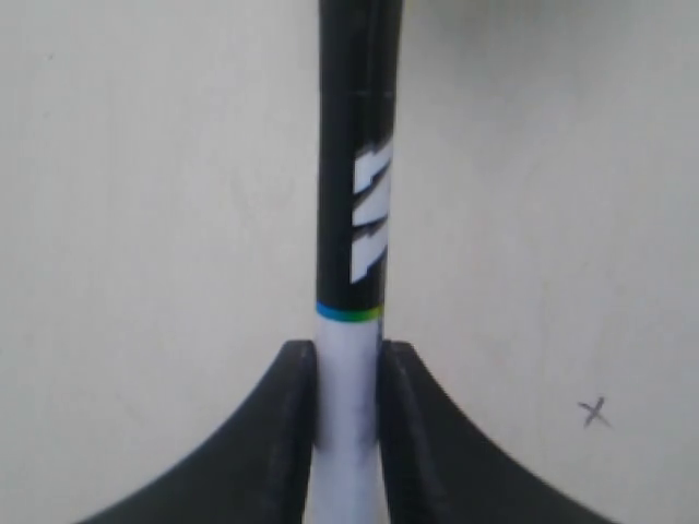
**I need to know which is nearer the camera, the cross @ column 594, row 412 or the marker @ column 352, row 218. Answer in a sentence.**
Comparing the cross @ column 594, row 412 and the marker @ column 352, row 218, the smaller distance from the camera belongs to the marker.

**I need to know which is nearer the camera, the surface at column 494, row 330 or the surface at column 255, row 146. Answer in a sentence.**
Comparing the surface at column 494, row 330 and the surface at column 255, row 146, the smaller distance from the camera belongs to the surface at column 494, row 330.

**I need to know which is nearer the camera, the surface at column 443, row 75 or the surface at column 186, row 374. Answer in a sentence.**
Comparing the surface at column 443, row 75 and the surface at column 186, row 374, the smaller distance from the camera belongs to the surface at column 443, row 75.

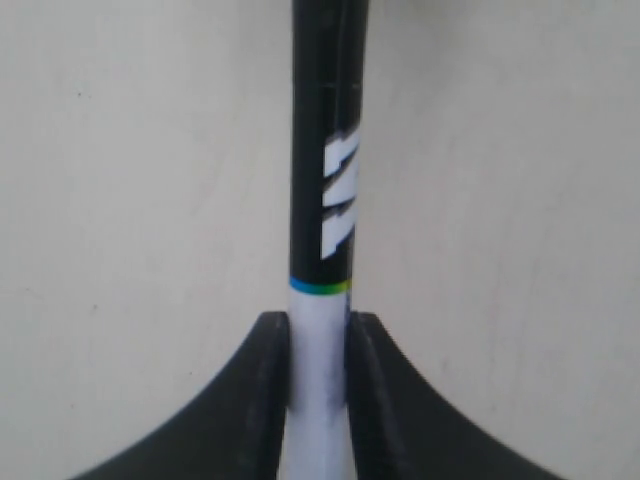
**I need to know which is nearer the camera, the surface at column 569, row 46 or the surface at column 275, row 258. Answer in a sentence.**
Comparing the surface at column 569, row 46 and the surface at column 275, row 258, the smaller distance from the camera belongs to the surface at column 569, row 46.

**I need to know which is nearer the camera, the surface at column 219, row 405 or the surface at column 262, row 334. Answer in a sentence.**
Comparing the surface at column 219, row 405 and the surface at column 262, row 334, the smaller distance from the camera belongs to the surface at column 219, row 405.

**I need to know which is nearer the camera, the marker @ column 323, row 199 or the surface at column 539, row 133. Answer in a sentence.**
Comparing the marker @ column 323, row 199 and the surface at column 539, row 133, the smaller distance from the camera belongs to the marker @ column 323, row 199.

